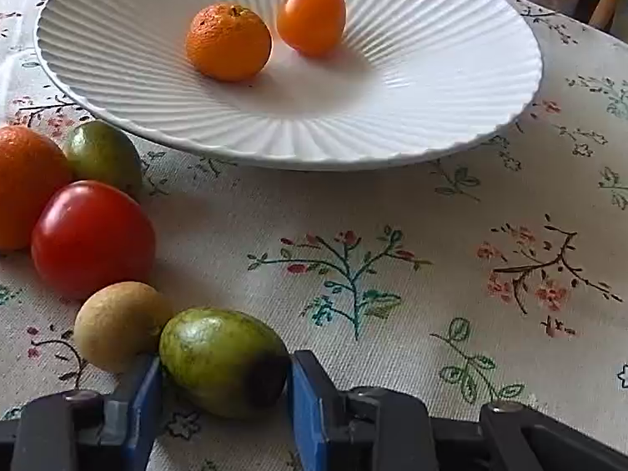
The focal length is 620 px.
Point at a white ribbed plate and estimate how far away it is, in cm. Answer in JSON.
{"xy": [437, 92], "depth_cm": 23.7}
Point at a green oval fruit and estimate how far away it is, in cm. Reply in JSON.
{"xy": [223, 363], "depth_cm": 13.4}
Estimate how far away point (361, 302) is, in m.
0.188
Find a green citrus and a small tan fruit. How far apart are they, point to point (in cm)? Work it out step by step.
Green citrus: at (105, 155), depth ≈ 21.1 cm
Small tan fruit: at (119, 327), depth ≈ 16.0 cm
Difference across the image ≈ 5.2 cm
Depth difference = 21.1 − 16.0 = 5.1 cm
Total distance = √(difference across the image² + depth difference²) = √(5.2² + 5.1²) = 7.3 cm
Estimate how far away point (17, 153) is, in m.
0.191
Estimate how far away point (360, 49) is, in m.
0.285
